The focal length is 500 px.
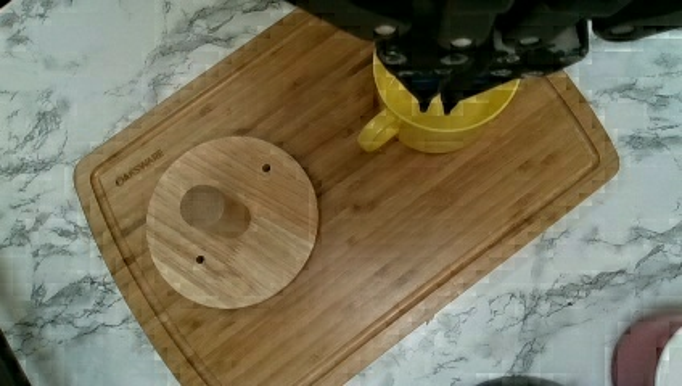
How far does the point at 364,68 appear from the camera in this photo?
1.484 ft

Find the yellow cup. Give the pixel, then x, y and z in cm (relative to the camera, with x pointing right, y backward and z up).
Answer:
[438, 134], at (6.7, -37.1, 4.0)

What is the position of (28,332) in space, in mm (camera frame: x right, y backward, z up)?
(-287, -444, -129)

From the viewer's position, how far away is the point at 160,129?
459 millimetres

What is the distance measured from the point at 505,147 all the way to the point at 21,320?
459mm

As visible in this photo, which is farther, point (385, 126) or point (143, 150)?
point (143, 150)

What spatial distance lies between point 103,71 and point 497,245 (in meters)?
0.401

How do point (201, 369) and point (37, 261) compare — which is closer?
point (201, 369)

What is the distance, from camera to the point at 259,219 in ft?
1.330

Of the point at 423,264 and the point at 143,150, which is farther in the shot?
the point at 143,150

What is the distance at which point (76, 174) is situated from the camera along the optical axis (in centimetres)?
46.1

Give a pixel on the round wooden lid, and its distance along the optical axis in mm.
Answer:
[234, 221], 371 mm

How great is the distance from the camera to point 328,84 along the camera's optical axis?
1.481 ft

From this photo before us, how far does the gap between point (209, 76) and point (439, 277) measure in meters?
0.279

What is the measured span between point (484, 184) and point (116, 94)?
35.3 cm

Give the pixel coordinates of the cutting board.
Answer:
(402, 242)

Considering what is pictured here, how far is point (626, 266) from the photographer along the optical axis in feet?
1.381

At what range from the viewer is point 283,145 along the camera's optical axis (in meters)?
0.441

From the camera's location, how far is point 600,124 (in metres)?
0.439

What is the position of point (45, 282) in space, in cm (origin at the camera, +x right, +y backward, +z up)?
(-27.4, -45.1, -8.5)
